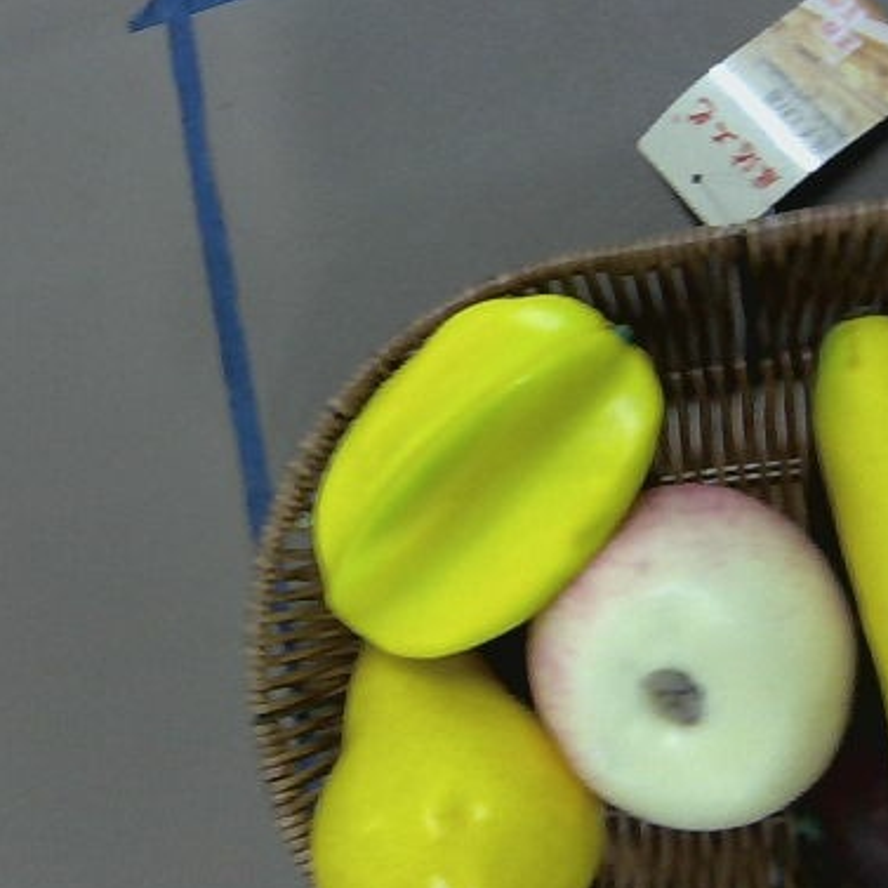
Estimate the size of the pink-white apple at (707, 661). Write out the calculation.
Actual span ≈ 7.9 cm
Opposite edges: (596, 792), (811, 541)
Span in the image = √((811 − 596)² + (792 − 541)²) = 330 px
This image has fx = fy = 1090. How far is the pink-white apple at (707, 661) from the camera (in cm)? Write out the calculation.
Distance from the camera = focal length × actual span / span in the image = 1090 × 7.9 / 330 = 26.1 cm
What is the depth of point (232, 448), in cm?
36.1
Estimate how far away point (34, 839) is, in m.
0.382
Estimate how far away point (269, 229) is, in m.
0.356
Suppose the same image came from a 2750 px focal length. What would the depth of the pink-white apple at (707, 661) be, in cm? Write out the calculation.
Distance from the camera = focal length × actual span / span in the image = 2750 × 7.9 / 330 = 65.8 cm
